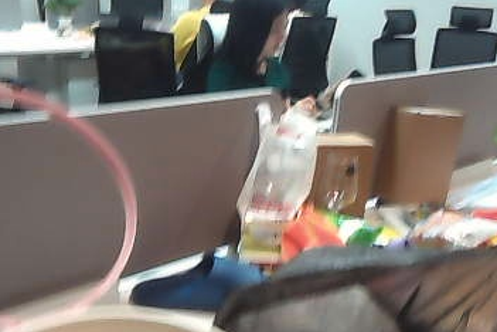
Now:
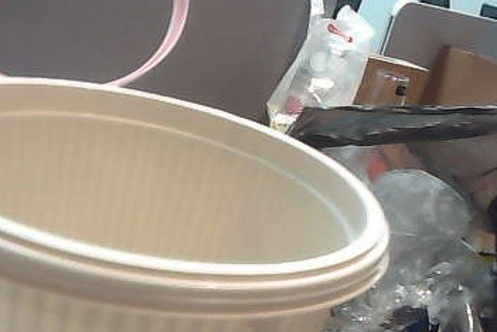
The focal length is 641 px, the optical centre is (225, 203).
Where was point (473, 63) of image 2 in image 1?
[420, 120]
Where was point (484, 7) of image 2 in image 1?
[455, 10]
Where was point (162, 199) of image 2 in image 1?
out of view
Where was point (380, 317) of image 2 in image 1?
out of view
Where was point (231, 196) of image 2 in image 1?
out of view
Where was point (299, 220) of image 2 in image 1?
out of view
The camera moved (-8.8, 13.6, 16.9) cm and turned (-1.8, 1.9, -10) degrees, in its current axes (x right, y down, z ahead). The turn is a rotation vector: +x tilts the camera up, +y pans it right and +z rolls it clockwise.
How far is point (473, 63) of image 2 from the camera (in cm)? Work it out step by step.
Same point in image 1: (420, 120)
Lens distortion: small
With the camera's turn undone = (420, 120) rotated by (1.8, -1.9, 10) degrees = (411, 134)
Shift in y = 134 − 63 = 71 px
Pixels from centre = 134 − 203 = -69 px
Depth = (focal length × move down − pixels from centre × move ahead) / shift = (641 × 13.6 − (-69) × 16.9) / 71 = (8717.6 − (-1166.1)) / 71 = 9883.7 / 71 = 139.2 cm
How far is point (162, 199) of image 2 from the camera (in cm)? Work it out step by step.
Same point in image 1: out of view, so can't triangulate
Depth by eye ≈ 43.3 cm
